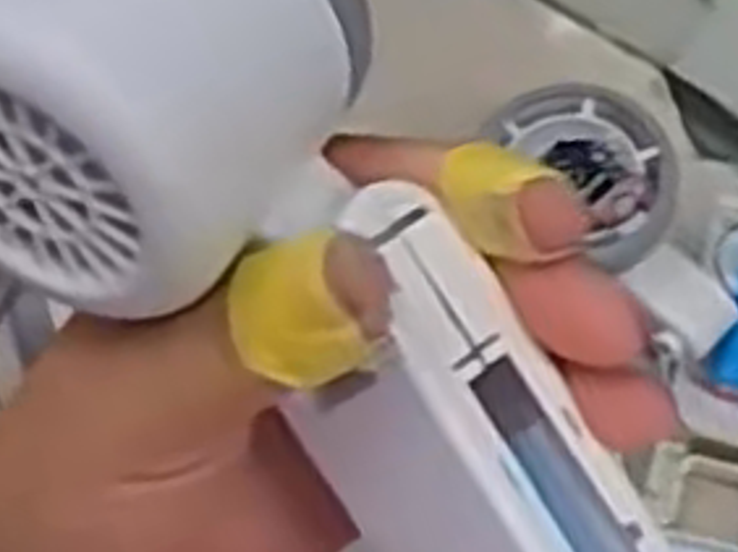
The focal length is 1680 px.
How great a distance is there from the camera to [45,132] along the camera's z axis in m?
0.236

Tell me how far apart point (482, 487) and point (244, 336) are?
0.042 meters

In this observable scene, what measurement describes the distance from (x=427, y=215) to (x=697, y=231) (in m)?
0.248

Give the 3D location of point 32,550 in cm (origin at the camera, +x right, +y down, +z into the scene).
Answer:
(-5.5, 4.5, 27.9)

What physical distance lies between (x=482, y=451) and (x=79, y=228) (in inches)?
2.67

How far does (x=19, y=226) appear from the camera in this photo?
25.7 centimetres

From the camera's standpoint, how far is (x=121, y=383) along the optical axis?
0.262 meters

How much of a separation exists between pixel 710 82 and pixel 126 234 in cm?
31.6

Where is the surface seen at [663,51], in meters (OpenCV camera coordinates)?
(0.093, -0.071, 0.528)

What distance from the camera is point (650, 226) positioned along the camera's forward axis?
45.5 cm

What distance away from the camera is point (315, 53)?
0.827 ft

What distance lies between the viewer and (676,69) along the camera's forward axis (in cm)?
52.3

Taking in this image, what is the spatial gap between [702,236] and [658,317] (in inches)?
1.70

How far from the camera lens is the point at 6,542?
0.919 ft

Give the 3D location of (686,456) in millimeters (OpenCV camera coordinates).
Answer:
(88, 50, 459)

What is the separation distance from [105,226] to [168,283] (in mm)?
13

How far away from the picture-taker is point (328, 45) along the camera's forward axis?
25.3 cm

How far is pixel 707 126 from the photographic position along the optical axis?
1.683ft
